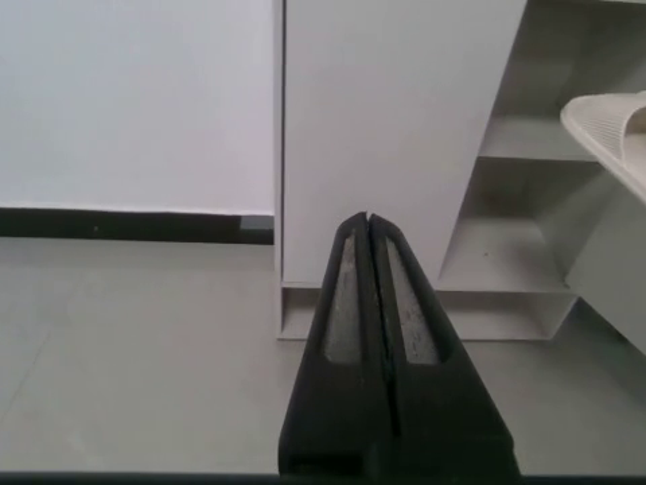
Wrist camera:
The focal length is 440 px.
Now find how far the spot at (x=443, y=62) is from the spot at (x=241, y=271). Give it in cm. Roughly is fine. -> 47
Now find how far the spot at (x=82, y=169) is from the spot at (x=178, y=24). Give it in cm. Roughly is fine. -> 28
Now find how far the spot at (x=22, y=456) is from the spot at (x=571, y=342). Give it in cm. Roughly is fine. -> 77
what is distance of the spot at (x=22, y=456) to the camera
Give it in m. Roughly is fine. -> 0.51
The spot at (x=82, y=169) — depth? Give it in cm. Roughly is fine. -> 70
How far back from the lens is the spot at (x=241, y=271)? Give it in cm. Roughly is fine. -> 73
